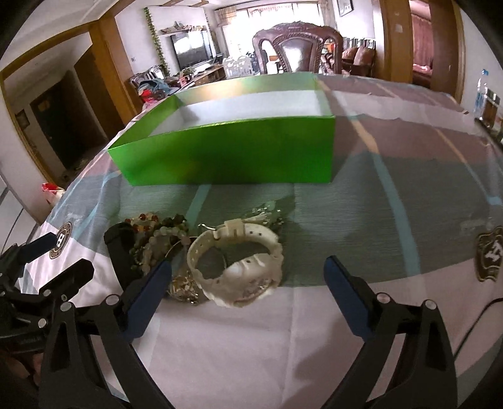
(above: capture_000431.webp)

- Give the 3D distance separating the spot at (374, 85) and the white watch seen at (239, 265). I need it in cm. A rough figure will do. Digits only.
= 62
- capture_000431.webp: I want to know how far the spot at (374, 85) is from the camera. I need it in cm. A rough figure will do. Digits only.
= 40
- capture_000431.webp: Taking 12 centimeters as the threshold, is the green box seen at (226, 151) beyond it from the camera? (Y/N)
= Y
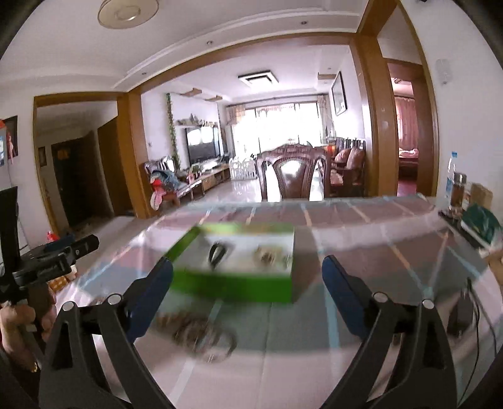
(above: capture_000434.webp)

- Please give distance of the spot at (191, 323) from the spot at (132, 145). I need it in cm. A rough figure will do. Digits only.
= 339
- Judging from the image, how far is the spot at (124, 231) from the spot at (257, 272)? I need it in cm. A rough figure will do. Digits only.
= 315
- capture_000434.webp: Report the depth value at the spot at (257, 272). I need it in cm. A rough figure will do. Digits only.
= 41
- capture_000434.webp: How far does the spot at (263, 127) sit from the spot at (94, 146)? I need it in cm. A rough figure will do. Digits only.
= 476
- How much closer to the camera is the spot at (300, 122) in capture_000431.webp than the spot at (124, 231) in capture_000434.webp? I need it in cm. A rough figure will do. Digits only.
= 260
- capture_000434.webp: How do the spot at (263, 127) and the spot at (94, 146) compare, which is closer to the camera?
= spot at (94, 146)
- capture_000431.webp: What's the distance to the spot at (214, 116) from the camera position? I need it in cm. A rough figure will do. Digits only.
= 35
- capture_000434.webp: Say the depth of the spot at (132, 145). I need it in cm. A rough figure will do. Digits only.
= 279
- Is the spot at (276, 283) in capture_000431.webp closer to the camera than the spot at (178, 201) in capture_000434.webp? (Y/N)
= Y
